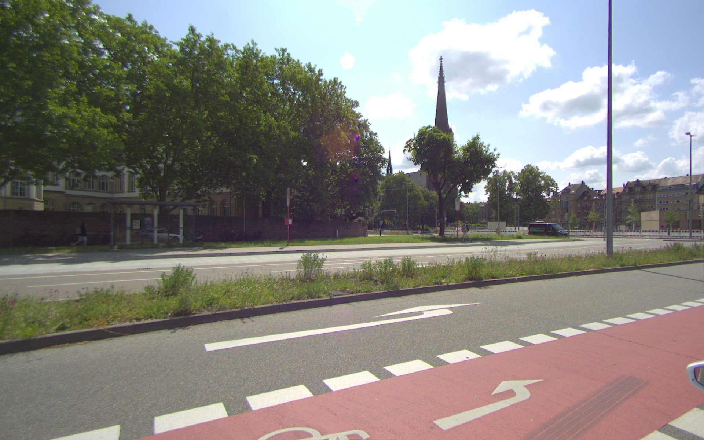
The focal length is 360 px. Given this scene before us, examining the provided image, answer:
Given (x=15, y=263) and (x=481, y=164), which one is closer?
(x=15, y=263)

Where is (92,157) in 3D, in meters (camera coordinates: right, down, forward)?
(-15.62, -3.70, 21.48)

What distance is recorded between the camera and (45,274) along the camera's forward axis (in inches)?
441

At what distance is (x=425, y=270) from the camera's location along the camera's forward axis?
8.86 metres

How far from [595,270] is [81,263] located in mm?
18472

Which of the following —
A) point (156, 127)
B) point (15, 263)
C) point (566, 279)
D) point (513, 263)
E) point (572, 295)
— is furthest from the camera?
point (156, 127)

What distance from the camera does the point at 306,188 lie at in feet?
130

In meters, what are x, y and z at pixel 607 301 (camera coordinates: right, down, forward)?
(4.78, 1.44, 6.84)

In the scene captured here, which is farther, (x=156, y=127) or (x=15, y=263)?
(x=156, y=127)

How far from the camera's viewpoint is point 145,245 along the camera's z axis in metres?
20.8

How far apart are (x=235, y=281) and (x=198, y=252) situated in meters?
12.4

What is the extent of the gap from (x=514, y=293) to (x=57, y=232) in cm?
2796

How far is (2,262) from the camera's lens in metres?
14.3

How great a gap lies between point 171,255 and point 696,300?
18586 millimetres

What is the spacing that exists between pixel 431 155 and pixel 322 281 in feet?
98.0

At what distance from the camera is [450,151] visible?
35510 millimetres

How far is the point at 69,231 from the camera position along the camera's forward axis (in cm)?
2398

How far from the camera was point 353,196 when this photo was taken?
45.3 metres

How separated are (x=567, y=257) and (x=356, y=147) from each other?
115 ft

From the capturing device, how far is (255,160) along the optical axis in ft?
93.2

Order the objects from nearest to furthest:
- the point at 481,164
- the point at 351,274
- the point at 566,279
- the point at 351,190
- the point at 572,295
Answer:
the point at 572,295 < the point at 351,274 < the point at 566,279 < the point at 481,164 < the point at 351,190

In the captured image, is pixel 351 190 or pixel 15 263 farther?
pixel 351 190

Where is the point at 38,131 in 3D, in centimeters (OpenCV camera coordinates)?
(-1618, -449, 1849)
